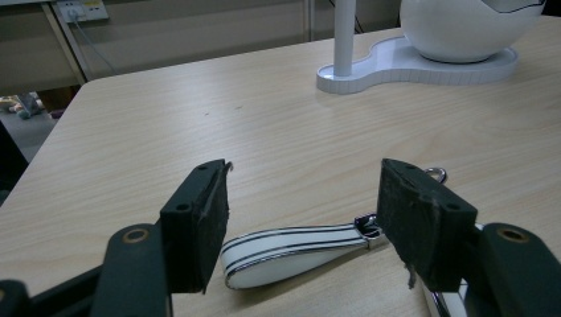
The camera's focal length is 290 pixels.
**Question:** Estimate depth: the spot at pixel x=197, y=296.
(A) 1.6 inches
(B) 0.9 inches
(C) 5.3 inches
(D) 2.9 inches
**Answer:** (C) 5.3 inches

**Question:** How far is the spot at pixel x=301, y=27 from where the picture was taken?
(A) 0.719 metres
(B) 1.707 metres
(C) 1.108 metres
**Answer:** (B) 1.707 metres

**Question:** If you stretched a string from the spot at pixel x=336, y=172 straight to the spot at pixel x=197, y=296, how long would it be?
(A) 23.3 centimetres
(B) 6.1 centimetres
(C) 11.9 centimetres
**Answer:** (C) 11.9 centimetres

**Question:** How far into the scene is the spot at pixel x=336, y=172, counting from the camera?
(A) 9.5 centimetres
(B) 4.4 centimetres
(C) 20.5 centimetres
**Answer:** (C) 20.5 centimetres

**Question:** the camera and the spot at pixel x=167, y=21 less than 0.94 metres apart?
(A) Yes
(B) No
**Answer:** (B) No

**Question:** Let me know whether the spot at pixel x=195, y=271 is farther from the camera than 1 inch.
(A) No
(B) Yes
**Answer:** (B) Yes

